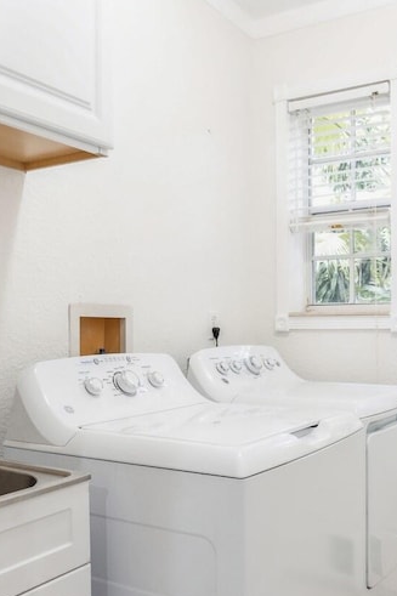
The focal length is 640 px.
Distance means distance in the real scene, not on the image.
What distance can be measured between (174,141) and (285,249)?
2.36ft

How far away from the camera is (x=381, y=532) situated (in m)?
1.93

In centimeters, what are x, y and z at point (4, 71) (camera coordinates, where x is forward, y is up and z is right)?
(132, 45, -39)

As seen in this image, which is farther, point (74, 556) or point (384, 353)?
point (384, 353)

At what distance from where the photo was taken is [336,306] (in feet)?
9.18

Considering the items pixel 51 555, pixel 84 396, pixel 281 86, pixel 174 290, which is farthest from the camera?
pixel 281 86

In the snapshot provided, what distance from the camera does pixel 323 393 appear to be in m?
2.16

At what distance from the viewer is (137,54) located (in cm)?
227

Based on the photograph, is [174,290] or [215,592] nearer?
[215,592]

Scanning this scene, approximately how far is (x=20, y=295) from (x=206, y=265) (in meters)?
0.98

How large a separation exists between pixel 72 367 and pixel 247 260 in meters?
1.38

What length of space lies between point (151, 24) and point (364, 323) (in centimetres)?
142

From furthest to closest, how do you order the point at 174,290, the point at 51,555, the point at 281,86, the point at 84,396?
the point at 281,86 > the point at 174,290 > the point at 84,396 > the point at 51,555

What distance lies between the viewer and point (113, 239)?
7.05 feet

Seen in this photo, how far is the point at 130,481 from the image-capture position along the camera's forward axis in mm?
1345

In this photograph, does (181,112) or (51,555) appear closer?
(51,555)

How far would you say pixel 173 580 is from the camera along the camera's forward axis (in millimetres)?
1270

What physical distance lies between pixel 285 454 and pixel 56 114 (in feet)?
2.93

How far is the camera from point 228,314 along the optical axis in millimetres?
2756

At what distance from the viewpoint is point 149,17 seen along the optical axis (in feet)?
7.65

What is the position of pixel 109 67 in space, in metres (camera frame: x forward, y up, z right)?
(1.60, 0.56, -0.21)

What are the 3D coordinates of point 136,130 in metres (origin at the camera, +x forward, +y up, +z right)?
(2.26, 0.58, -0.21)

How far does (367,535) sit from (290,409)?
431mm
